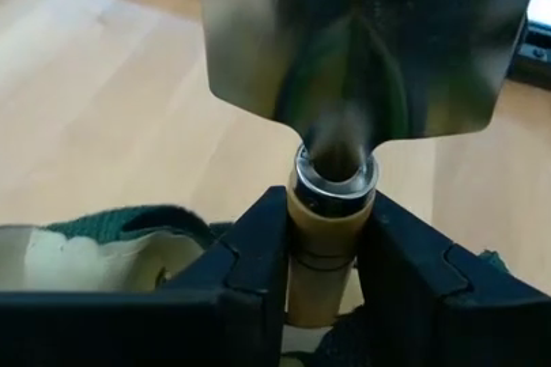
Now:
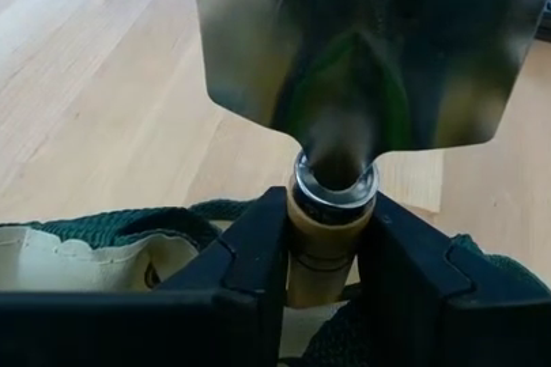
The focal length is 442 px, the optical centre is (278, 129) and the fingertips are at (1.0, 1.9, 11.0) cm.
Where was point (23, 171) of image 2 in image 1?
[17, 190]
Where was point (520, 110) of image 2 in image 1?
[507, 149]
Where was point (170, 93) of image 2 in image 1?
[169, 118]
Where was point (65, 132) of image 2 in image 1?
[62, 153]
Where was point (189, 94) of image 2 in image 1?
[187, 119]
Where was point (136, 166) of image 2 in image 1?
[133, 186]
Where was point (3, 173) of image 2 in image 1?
out of view
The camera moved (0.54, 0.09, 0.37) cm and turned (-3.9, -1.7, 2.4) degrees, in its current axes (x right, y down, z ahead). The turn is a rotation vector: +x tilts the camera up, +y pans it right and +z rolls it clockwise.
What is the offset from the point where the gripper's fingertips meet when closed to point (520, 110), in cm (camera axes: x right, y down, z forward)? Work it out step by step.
Same point in image 1: (507, 149)
Lens distortion: small
Corrected for the turn = (507, 149) rotated by (3.9, 1.7, -2.4) degrees = (524, 109)
Parallax in x = 524 − 520 = 4 px, too small to triangulate
Estimated depth ≈ 31.0 cm
Right of the camera = (x − centre x) × depth ÷ focal length = (520 − 278) × 31.0 ÷ 442 = 17.0 cm
Down from the camera = (y − centre y) × depth ÷ focal length = (110 − 129) × 31.0 ÷ 442 = -1.3 cm
Offset = (right, down, depth) − fingertips = (17.0, -1.3, 31.0) − (1.0, 1.9, 11.0) = (16.0, -3.2, 20.0) cm
Would closing now pinch that exact spot? no
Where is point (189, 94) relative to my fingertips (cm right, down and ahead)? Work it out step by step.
Same point in image 1: (187, 119)
Lens distortion: small, but the point shifts too little to triangulate reliably
Estimated depth ≈ 29.2 cm
Right of the camera = (x − centre x) × depth ÷ focal length = (189 − 278) × 29.2 ÷ 442 = -5.9 cm
Down from the camera = (y − centre y) × depth ÷ focal length = (94 − 129) × 29.2 ÷ 442 = -2.3 cm
Offset = (right, down, depth) − fingertips = (-5.9, -2.3, 29.2) − (1.0, 1.9, 11.0) = (-6.9, -4.2, 18.2) cm
Would closing now pinch that exact spot? no
